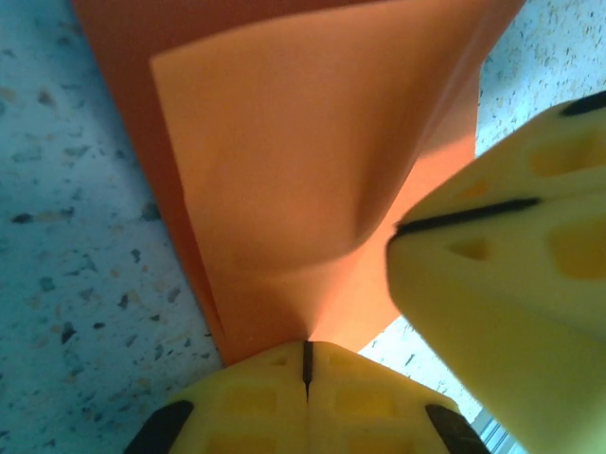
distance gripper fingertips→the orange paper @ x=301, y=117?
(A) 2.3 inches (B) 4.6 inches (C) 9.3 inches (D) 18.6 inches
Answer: (A) 2.3 inches
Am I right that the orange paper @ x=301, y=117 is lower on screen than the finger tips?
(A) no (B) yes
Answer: (A) no
